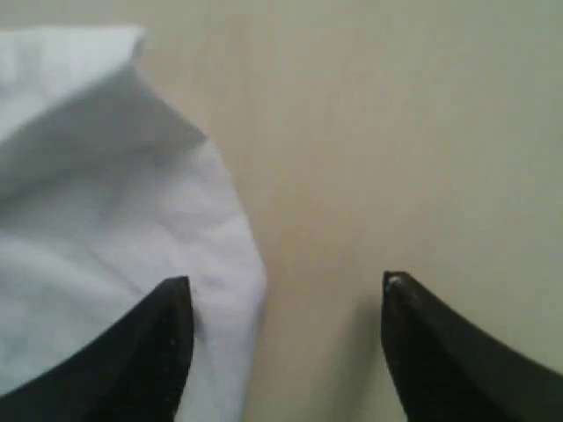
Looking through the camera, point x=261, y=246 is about 133 mm away.
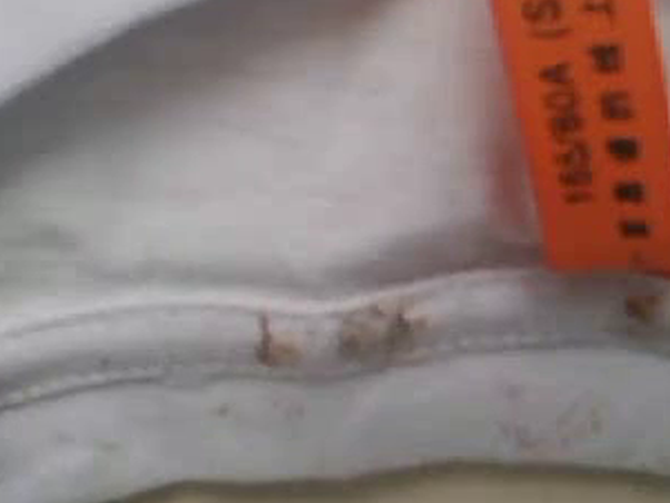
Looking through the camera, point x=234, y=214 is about 106 mm away.
